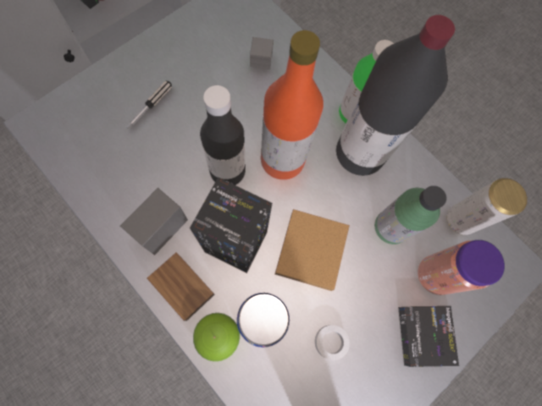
Prompt: Does the jar at (262, 320) sit beyond the 130cm mark from the camera?
Response: No.

Prompt: Does the bottle at (395, 97) sit beyond the 80cm mark from the camera?
Response: No.

Prompt: Does the screwdriver at (152, 101) sit beyond the 30cm mark from the camera?
Response: Yes.

Prompt: Does the surface at (430, 167) sit beyond the 100cm mark from the camera?
Response: No.

